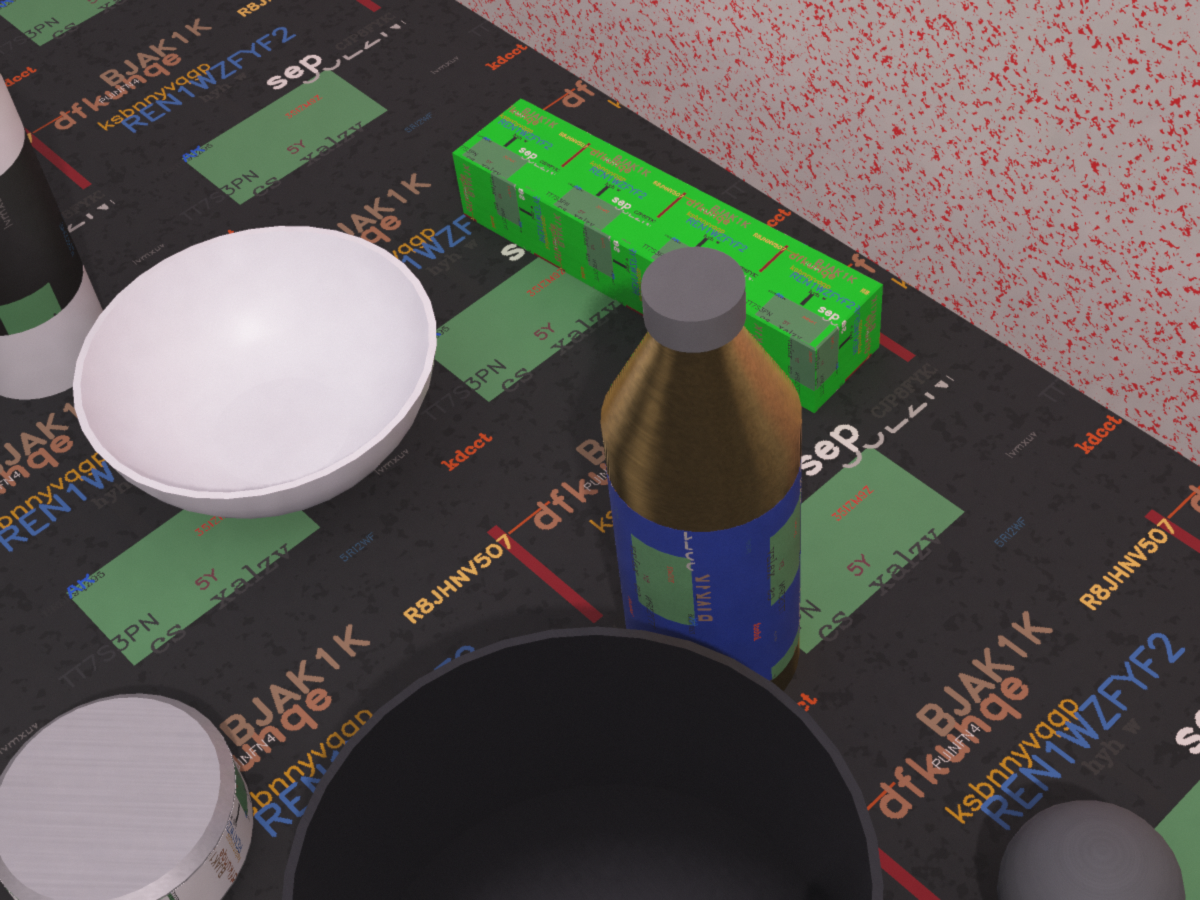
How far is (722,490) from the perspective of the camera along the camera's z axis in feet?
1.754

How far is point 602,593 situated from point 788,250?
16.5 centimetres

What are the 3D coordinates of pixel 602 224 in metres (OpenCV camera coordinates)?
(0.001, -0.095, 0.749)

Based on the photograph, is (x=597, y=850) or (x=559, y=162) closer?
(x=597, y=850)

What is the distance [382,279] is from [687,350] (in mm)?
259

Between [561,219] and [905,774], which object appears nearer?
[905,774]

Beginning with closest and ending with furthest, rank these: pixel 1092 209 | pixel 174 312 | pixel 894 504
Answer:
pixel 894 504, pixel 174 312, pixel 1092 209

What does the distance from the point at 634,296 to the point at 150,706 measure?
27.1 centimetres

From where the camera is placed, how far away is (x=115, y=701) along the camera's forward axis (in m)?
0.623

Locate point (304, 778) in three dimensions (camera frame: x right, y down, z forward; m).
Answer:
(-0.106, 0.118, 0.637)

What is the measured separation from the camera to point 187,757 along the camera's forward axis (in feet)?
1.989

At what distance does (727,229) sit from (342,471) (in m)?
0.195

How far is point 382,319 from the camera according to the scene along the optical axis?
744 mm

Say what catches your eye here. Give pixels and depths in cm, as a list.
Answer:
- bowl (257, 371): 75.9 cm

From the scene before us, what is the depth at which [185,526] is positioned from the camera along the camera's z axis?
715 mm

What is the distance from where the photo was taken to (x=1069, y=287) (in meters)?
0.875

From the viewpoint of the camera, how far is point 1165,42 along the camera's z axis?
73.8 centimetres

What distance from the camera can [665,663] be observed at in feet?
1.827
